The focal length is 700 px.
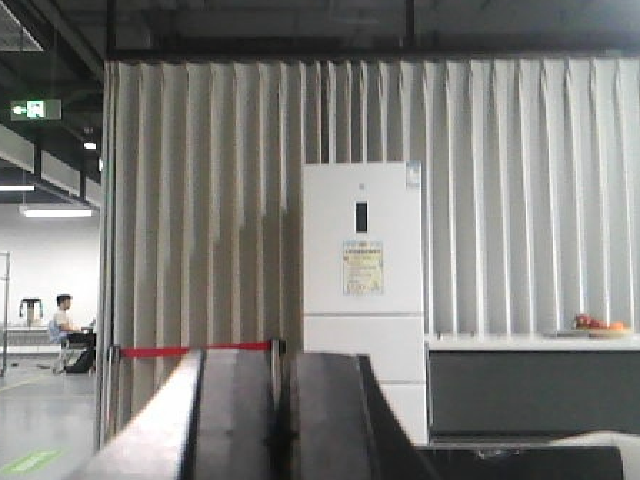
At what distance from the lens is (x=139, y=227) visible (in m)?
4.259

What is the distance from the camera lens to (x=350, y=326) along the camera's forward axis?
3467 mm

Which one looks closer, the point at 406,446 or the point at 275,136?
the point at 406,446

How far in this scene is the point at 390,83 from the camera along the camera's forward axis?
435.7cm

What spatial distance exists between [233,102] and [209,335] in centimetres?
144.4

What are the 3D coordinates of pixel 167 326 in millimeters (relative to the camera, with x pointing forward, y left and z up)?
(4229, 928, -528)

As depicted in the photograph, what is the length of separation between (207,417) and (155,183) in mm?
4328

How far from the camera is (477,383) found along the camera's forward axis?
11.900 feet

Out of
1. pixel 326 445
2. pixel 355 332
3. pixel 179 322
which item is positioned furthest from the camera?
pixel 179 322

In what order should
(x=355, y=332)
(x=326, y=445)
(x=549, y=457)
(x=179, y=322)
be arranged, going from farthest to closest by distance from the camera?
(x=179, y=322) > (x=355, y=332) > (x=549, y=457) > (x=326, y=445)

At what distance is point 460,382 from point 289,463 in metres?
3.678

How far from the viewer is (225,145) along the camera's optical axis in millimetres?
4308

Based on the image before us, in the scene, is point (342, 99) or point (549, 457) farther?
point (342, 99)

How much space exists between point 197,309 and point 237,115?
4.017ft

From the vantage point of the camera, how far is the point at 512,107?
14.221ft

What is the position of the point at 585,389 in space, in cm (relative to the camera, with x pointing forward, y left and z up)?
(363.6, -133.0, -75.2)

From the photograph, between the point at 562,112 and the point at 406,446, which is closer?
the point at 406,446

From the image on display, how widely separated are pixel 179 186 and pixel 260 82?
822 mm

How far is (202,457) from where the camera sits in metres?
0.085

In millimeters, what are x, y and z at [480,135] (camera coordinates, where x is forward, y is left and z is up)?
(4324, -970, 636)

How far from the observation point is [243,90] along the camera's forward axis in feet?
14.230

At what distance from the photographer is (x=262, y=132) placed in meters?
4.316

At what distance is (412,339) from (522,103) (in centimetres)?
175.5
